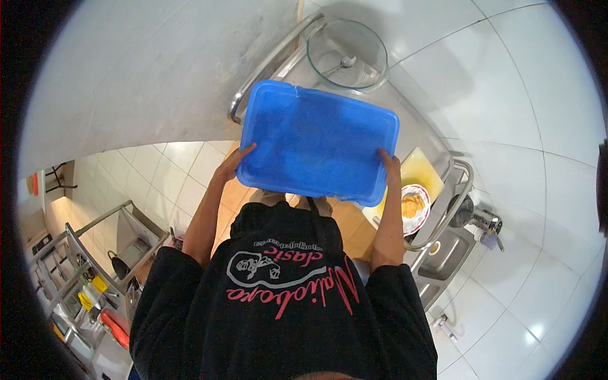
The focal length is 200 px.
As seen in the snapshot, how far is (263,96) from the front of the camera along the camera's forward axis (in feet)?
1.648

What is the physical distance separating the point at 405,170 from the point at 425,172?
10.0cm

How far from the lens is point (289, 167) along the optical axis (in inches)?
22.93

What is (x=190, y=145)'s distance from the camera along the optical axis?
3.745ft

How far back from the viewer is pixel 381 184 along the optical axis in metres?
0.615

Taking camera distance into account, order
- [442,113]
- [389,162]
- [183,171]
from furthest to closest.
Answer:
[183,171] > [442,113] > [389,162]

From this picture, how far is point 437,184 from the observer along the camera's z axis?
0.693 metres

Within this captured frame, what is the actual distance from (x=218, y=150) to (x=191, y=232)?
99.3 cm

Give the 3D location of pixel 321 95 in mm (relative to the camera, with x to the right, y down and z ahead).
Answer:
(19, -280, 535)

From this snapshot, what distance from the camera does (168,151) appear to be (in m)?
1.126

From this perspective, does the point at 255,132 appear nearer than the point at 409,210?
Yes

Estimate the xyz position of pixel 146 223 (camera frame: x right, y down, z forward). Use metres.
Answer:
(-1.395, 0.280, 1.141)

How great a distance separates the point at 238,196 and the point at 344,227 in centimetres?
79.9

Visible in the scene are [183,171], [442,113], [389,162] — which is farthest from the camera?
[183,171]

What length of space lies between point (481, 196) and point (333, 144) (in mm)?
971

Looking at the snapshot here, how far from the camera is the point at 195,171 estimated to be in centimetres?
120.1

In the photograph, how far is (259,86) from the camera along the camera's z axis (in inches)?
19.14

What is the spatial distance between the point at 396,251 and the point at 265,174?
16.55 inches

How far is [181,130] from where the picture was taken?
1.578 ft

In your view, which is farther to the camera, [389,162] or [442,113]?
[442,113]

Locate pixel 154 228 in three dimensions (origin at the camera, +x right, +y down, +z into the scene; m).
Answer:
(-1.326, 0.320, 1.176)

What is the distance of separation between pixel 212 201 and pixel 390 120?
0.576 m

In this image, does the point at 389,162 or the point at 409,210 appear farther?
the point at 409,210
